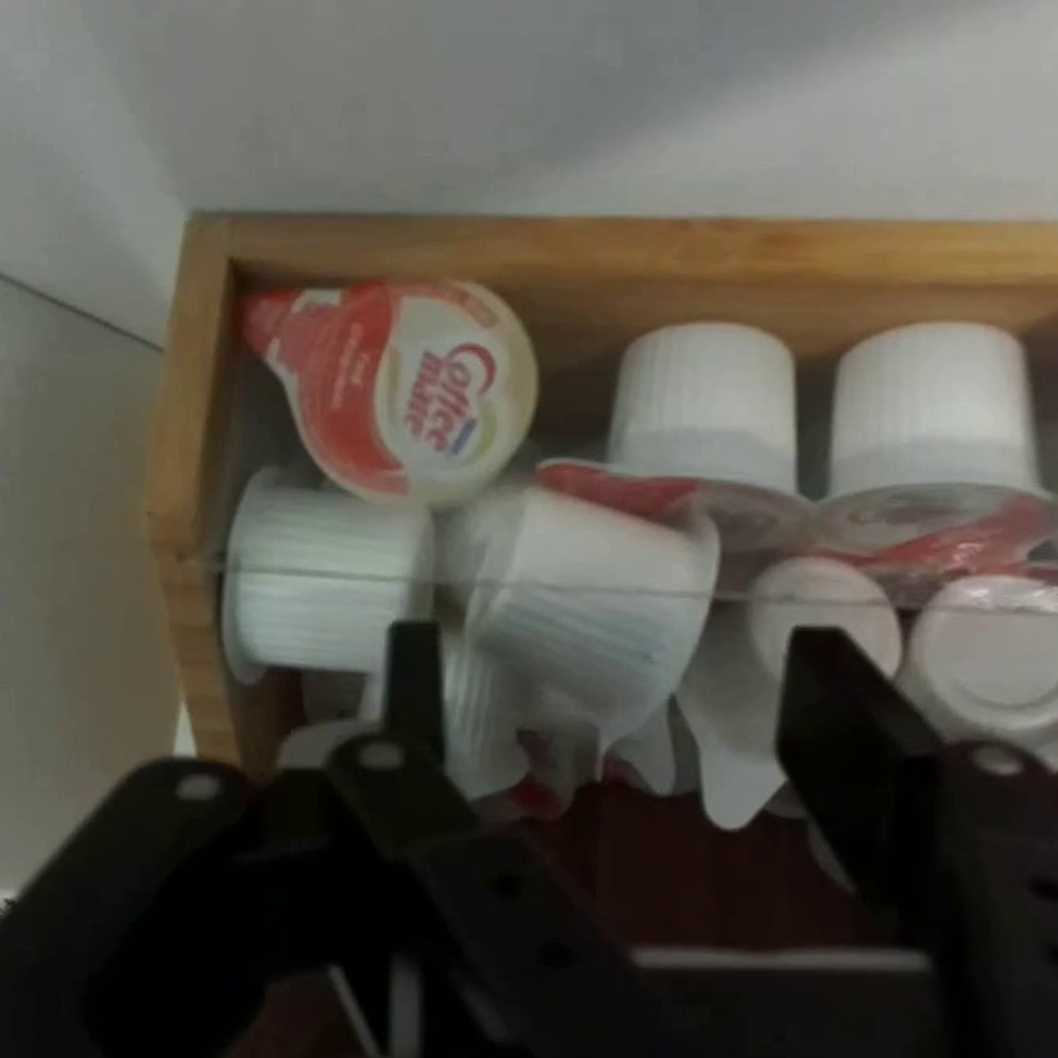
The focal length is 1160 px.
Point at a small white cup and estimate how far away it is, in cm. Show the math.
Position in the image: (332, 553)
Opposite edges: (226, 572), (430, 592)
Size in the image = sqrt((430 - 226)^2 + (592 - 572)^2) = 205 px
Real size ≈ 2.8 cm
Distance = focal length * real size / size in the image = 1160 * 2.8 / 205 = 15.8 cm
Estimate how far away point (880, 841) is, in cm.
13.5
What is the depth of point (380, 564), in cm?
16.0
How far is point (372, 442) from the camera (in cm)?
15.9
